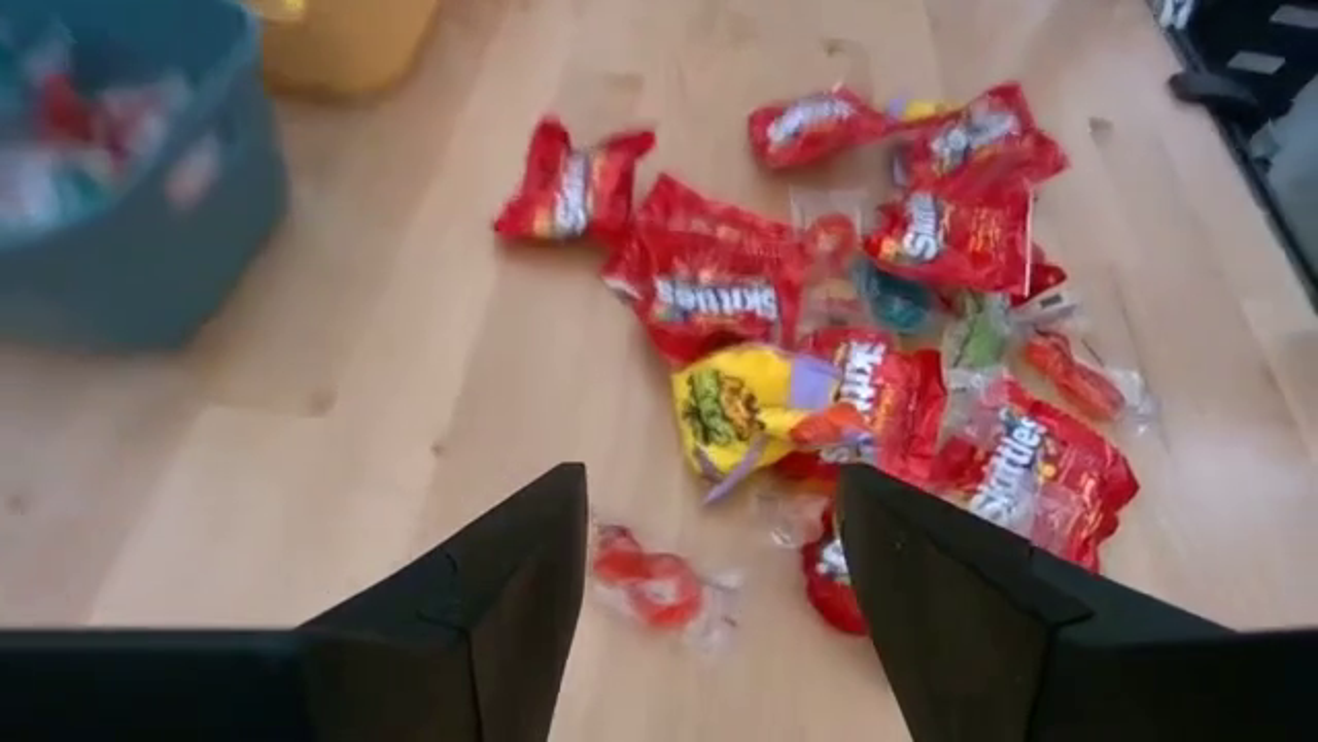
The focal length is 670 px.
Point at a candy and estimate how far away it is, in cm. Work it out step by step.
Position in the image: (804, 130)
Opposite edges: (750, 143), (876, 111)
Size in the image = sqrt((876 - 750)**2 + (143 - 111)**2) = 130 px
Physical size ~ 7.1 cm
Depth = focal length * physical size / size in the image = 670 * 7.1 / 130 = 36.6 cm
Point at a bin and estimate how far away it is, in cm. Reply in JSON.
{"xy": [116, 279], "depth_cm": 22.1}
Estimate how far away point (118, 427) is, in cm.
24.5
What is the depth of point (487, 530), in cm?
8.0
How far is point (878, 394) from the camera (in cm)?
25.6
